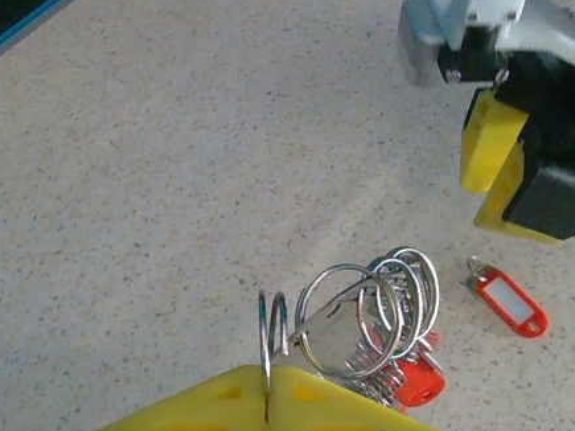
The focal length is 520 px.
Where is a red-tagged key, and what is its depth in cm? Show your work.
Position in the image: (488, 283)
Edge pixels: (493, 309), (517, 284)
Apparent span = √((517 − 493)² + (309 − 284)²) = 35 px
Actual span ≈ 2.3 cm
Depth = focal length × actual span ÷ apparent span = 520 × 2.3 ÷ 35 = 34.2 cm
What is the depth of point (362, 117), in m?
0.41
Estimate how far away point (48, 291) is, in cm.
36.9
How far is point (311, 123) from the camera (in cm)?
41.8
